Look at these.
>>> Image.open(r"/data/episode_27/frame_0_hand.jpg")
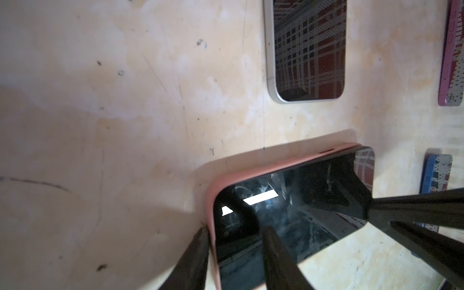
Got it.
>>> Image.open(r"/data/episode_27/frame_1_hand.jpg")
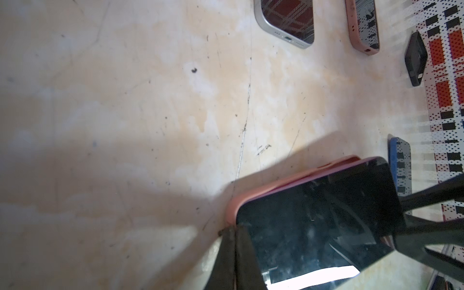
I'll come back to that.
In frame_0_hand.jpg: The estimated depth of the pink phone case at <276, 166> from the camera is 11 centimeters.
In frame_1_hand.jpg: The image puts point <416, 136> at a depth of 36 centimeters.
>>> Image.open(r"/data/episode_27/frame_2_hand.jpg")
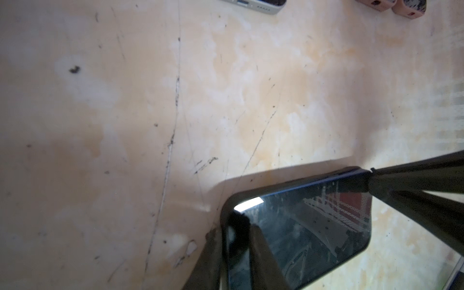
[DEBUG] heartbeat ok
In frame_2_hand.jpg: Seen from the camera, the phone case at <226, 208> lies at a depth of 10 centimeters.
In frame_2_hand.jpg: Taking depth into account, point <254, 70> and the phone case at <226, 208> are 9 centimeters apart.
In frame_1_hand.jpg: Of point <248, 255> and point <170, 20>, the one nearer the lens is point <248, 255>.
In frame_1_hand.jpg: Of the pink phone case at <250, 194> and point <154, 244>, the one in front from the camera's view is point <154, 244>.
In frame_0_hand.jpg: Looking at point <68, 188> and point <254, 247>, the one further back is point <254, 247>.
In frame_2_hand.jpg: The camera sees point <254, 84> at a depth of 11 centimeters.
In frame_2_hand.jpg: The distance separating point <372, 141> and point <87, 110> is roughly 24 centimeters.
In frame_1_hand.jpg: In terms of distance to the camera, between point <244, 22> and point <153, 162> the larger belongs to point <244, 22>.
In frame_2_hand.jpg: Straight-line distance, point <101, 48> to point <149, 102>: 3 centimeters.
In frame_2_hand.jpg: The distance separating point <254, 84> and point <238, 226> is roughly 8 centimeters.
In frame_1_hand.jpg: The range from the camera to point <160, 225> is 9 centimeters.
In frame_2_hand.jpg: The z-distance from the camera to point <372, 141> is 18 centimeters.
